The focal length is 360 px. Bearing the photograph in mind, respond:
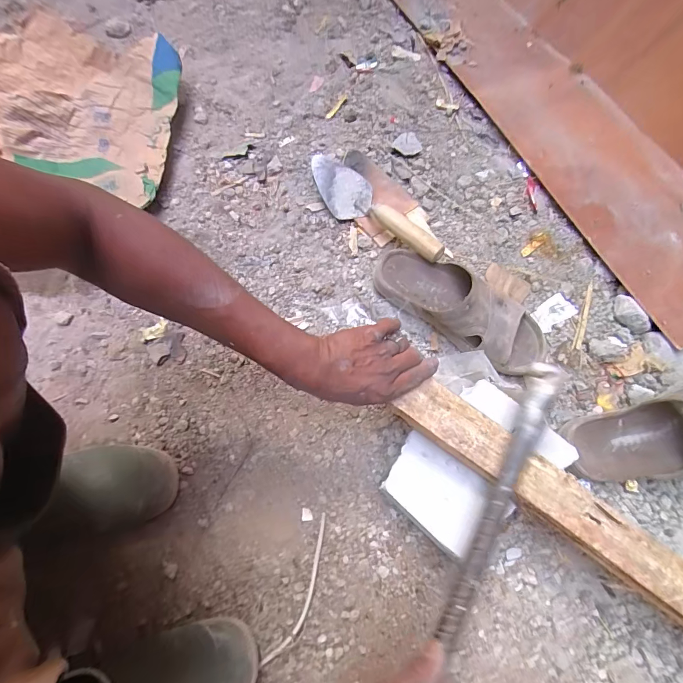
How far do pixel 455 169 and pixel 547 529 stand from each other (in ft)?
1.943

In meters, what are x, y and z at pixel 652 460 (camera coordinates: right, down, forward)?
(0.414, 0.158, 0.477)

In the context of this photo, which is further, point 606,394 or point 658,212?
point 658,212

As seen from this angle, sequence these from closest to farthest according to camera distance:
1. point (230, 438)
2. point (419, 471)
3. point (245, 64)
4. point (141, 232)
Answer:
point (141, 232)
point (419, 471)
point (230, 438)
point (245, 64)

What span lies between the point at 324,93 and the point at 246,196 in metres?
0.276

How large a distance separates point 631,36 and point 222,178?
29.39 inches

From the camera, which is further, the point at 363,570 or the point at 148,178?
the point at 148,178

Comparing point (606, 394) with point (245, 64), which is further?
point (245, 64)

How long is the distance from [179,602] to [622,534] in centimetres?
52.2

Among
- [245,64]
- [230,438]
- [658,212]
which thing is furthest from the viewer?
[245,64]

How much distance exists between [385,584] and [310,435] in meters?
0.211

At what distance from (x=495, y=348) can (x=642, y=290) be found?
0.250m

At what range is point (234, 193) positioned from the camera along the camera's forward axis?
0.655 meters

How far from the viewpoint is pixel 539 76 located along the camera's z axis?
67.9 cm

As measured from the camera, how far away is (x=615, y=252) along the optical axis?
564mm

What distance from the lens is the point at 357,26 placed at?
742mm

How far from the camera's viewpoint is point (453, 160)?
658 mm

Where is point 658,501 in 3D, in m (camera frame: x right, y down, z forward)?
(0.424, 0.214, 0.480)

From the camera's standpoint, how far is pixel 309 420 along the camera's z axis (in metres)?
0.529

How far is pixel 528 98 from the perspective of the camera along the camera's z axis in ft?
2.190

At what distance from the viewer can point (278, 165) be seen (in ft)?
2.206

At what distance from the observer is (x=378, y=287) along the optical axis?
56.2 centimetres

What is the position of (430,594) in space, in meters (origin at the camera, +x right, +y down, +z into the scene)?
(0.112, 0.319, 0.453)
